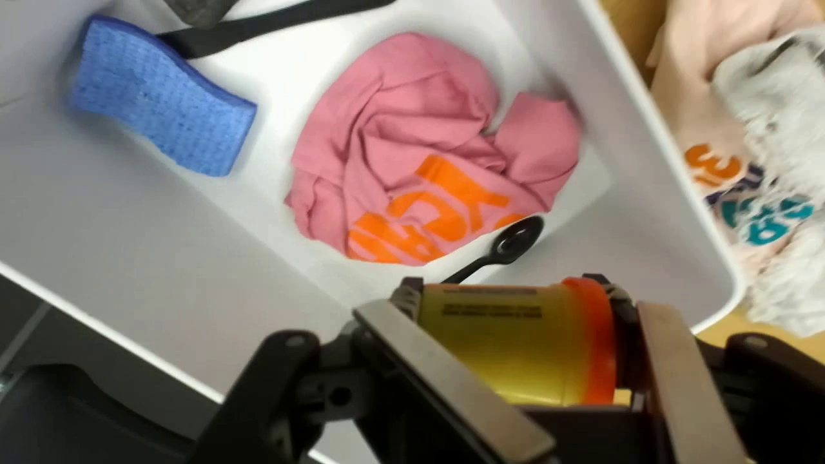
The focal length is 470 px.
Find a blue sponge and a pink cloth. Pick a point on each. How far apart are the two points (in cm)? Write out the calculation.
Blue sponge: at (138, 86), depth: about 32.1 cm
Pink cloth: at (410, 184), depth: about 34.8 cm
Gap across the image: about 19.5 cm
Depth gap = 34.8 - 32.1 = 2.7 cm
Distance = sqrt(gap across the image^2 + depth gap^2) = sqrt(19.5^2 + 2.7^2) = 19.7 cm
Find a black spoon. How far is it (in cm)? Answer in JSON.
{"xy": [517, 239], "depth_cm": 42.4}
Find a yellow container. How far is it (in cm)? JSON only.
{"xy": [528, 334], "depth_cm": 13.3}
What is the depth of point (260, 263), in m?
0.390
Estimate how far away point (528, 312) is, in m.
0.137
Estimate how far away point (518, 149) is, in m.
0.355
